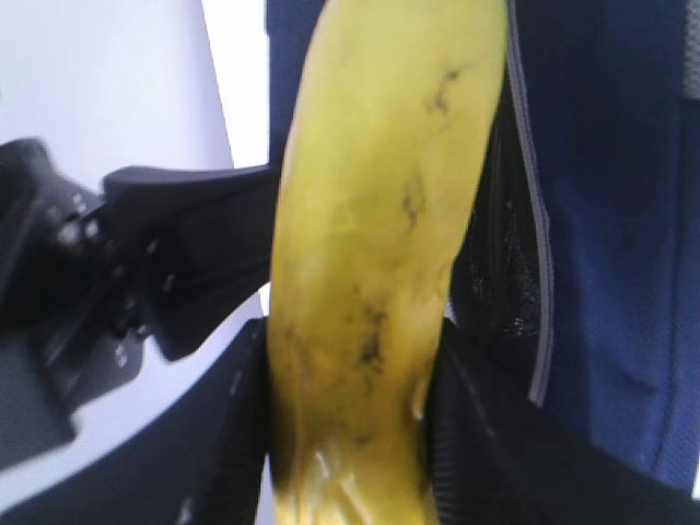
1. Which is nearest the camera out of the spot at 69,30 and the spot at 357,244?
spot at 357,244
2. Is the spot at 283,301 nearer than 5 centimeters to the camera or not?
no
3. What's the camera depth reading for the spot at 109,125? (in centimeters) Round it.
60
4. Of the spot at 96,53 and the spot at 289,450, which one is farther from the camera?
spot at 96,53
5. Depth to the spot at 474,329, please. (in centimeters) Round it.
18
